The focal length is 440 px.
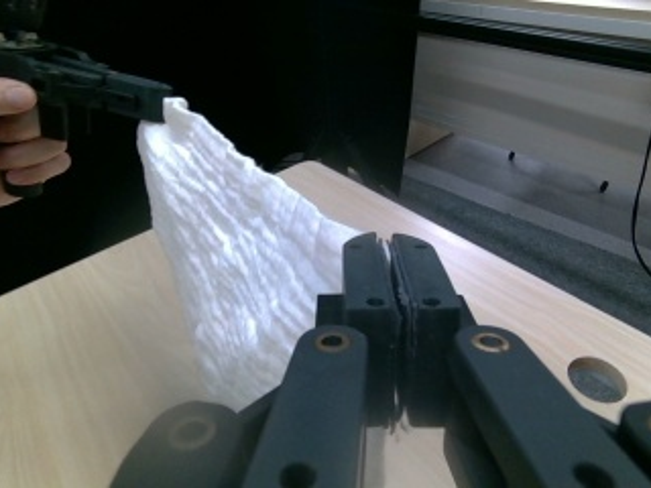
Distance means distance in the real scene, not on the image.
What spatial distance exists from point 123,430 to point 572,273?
1385 millimetres

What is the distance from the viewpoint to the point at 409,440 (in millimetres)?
369

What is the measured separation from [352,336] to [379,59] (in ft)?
4.491

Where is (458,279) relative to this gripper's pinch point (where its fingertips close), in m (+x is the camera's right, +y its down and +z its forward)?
(0.143, 0.036, 0.403)

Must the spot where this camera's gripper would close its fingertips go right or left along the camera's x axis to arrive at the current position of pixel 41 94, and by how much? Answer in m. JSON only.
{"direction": "left", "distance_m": 0.189}

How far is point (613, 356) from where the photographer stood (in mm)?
410

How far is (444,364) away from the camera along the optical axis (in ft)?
0.253

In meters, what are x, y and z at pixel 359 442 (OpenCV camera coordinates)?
(0.004, 0.023, 0.051)

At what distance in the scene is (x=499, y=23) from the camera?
3.768 ft

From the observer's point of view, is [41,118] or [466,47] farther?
[466,47]

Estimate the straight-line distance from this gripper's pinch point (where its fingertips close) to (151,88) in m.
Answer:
0.242

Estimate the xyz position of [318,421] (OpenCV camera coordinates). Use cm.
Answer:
(-0.1, 2.2, 5.4)

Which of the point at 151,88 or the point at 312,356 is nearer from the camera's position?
the point at 312,356

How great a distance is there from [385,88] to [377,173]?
11.82 inches

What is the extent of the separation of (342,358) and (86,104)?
296 mm

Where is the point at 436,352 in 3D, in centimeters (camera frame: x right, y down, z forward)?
(2.0, 1.9, 7.7)

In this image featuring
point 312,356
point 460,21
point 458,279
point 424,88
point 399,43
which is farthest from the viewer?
point 424,88

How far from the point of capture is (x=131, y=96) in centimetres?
28.9

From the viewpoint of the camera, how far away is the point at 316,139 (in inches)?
55.02

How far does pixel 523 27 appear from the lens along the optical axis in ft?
3.611

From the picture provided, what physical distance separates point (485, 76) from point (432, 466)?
4.858 feet

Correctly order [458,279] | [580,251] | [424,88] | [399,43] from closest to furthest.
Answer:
[458,279] → [399,43] → [580,251] → [424,88]

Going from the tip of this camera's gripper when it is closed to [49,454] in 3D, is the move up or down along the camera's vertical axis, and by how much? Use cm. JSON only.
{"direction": "down", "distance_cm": 17.8}

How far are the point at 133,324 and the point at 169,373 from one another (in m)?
0.095

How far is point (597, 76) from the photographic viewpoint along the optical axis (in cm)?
124.9

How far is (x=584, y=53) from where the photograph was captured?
3.194ft

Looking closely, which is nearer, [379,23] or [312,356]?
[312,356]
